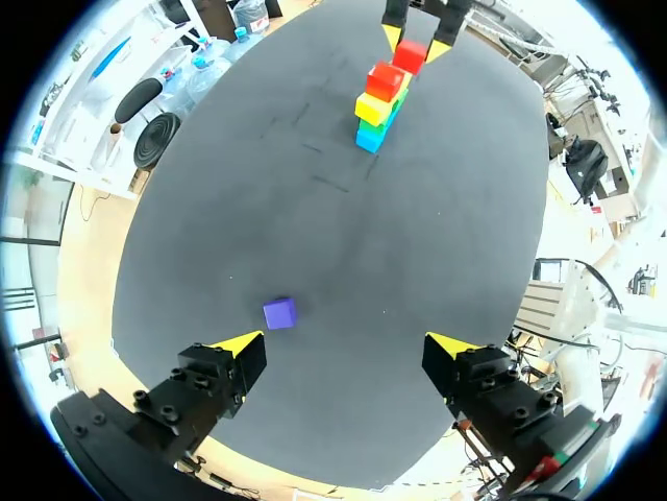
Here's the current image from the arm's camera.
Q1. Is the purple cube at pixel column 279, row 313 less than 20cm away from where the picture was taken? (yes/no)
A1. No.

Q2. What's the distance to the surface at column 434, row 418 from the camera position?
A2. 26.9cm.

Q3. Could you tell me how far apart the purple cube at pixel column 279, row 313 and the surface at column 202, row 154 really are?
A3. 26.8cm.

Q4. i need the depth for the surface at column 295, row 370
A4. 26.3cm.

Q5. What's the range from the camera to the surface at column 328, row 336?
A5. 26.7cm.

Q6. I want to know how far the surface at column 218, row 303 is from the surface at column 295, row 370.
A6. 13.9cm.

